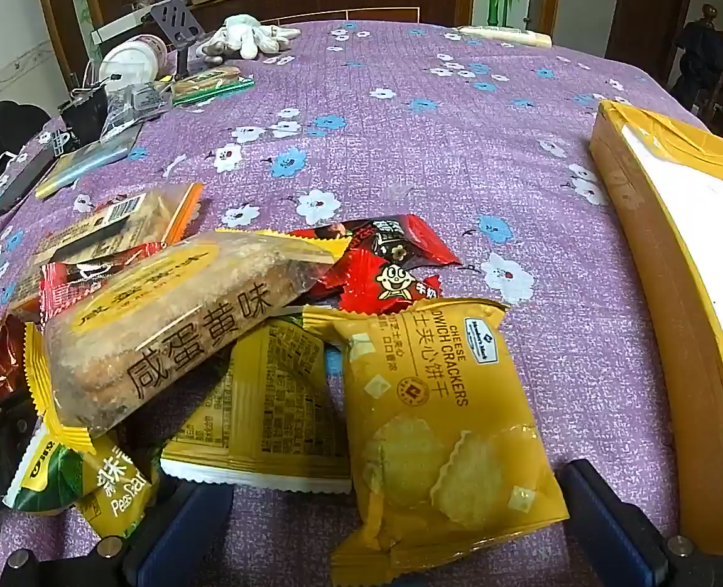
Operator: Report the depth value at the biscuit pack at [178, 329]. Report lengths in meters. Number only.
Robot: 0.089
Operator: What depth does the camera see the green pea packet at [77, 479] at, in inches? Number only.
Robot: 2.9
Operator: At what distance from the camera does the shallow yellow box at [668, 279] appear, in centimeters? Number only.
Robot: 11.8
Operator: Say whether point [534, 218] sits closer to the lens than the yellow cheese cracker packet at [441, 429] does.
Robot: No.
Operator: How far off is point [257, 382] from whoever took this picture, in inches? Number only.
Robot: 4.1
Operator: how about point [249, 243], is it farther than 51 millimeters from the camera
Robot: Yes.
